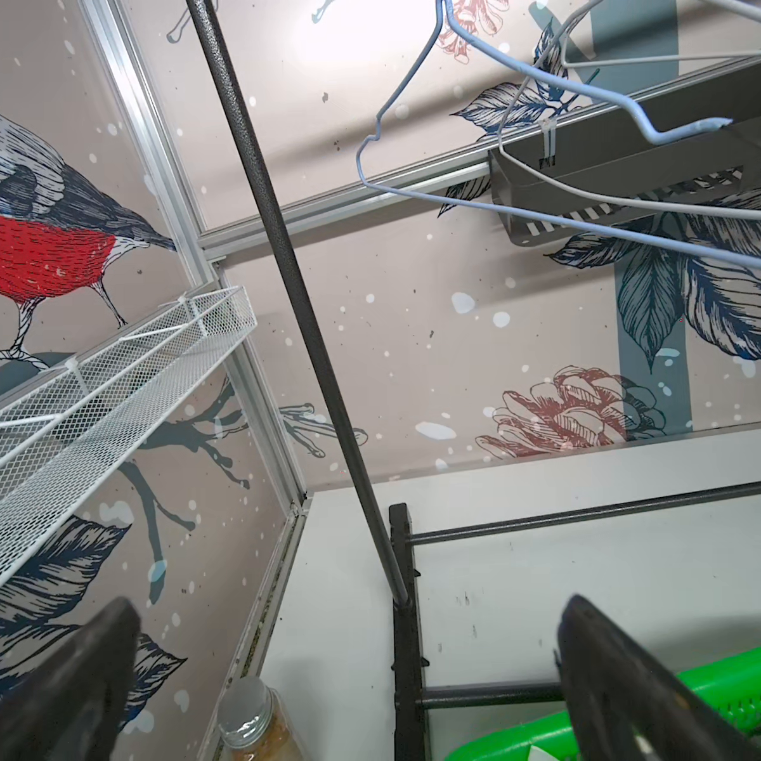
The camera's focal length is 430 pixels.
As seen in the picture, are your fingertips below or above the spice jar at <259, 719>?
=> above
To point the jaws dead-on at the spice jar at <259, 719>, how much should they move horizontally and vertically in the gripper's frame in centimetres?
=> 6.6 left / 28.3 down
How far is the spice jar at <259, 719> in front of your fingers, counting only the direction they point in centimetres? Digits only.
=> 11.8
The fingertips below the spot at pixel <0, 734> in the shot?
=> no
